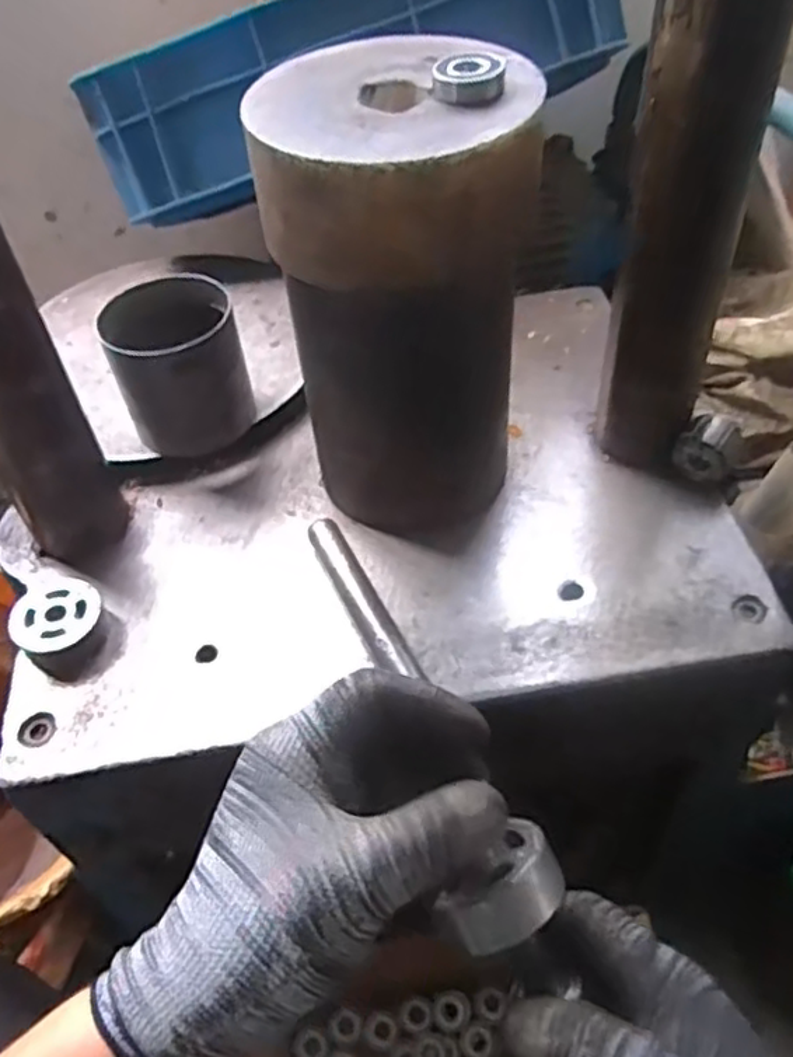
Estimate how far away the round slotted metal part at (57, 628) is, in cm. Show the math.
Opposite edges: (21, 594), (97, 656)
Actual size ≈ 6.1 cm
Size in the image = √((97 - 21)² + (656 - 594)²) = 98 px
Focal length ≈ 840 px
Depth = focal length × actual size / size in the image = 840 × 6.1 / 98 = 52.3 cm
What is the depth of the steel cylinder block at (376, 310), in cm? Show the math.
Opposite edges: (373, 38), (466, 521)
Actual size ≈ 28.9 cm
Size in the image = √((466 - 373)² + (521 - 38)²) = 492 px
Depth = focal length × actual size / size in the image = 840 × 28.9 / 492 = 49.3 cm
